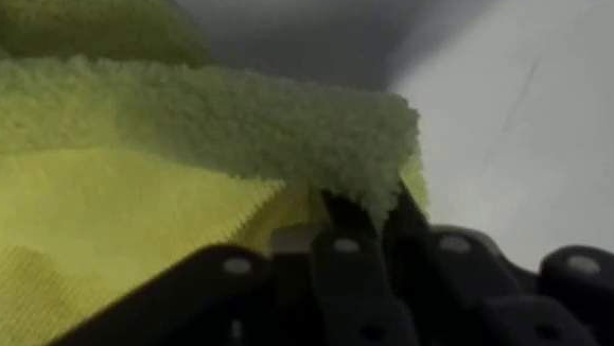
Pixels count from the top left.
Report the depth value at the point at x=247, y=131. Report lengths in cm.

15.4 centimetres

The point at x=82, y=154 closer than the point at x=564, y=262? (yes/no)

no

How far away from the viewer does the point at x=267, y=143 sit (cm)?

15.3 centimetres

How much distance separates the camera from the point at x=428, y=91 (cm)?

20.5 centimetres

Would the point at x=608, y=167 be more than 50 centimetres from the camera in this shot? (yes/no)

no

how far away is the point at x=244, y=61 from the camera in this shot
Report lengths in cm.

19.6 centimetres

